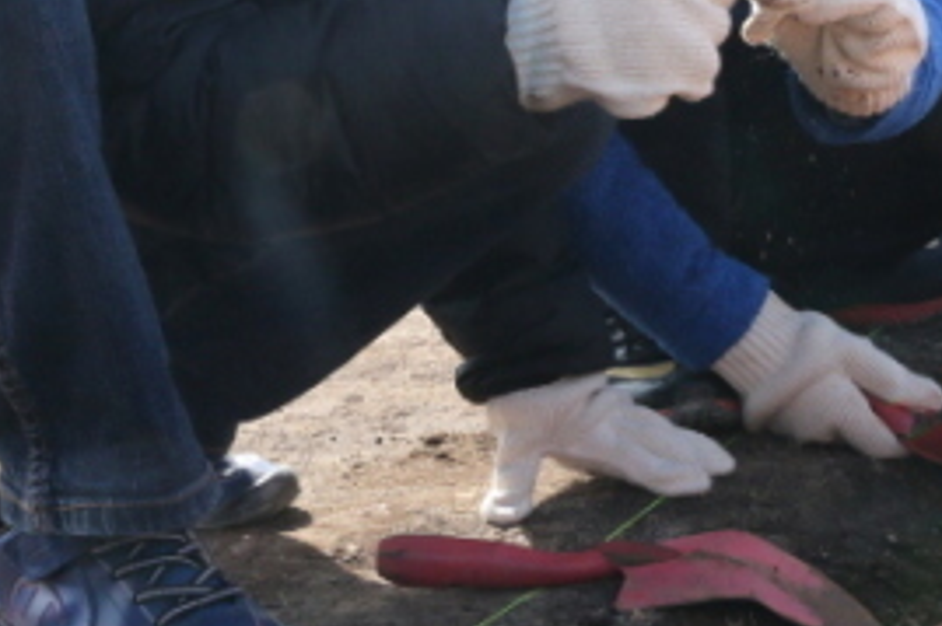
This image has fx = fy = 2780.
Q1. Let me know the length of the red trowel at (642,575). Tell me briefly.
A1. It's about 0.27 m long.

